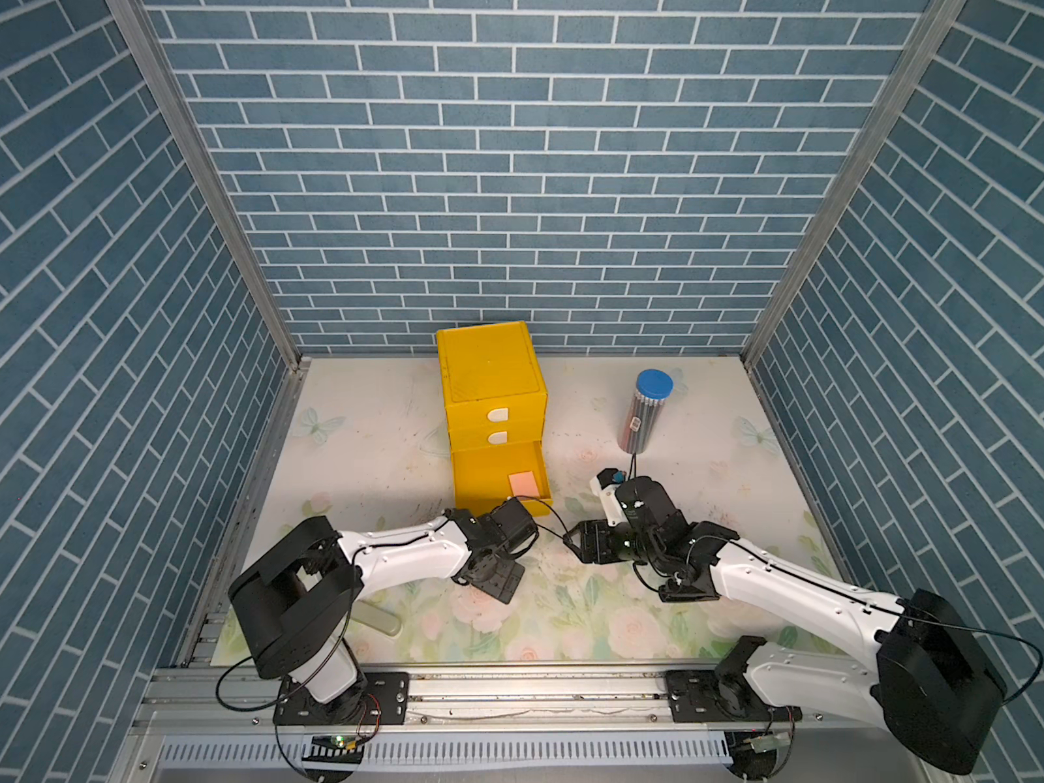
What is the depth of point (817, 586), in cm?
50.5
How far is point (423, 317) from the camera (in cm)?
118.1
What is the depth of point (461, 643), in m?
0.812
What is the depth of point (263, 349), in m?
1.142
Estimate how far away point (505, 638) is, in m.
0.812
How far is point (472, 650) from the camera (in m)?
0.804
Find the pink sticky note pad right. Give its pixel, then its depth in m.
(524, 483), 0.984 m
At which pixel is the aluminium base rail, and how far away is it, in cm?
(608, 722), 74.3 cm
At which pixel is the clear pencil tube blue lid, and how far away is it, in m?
(654, 385), 0.919 m
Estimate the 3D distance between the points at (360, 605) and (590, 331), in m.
0.810
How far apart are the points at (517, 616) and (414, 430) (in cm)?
46.0
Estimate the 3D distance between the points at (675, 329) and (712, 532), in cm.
69.9
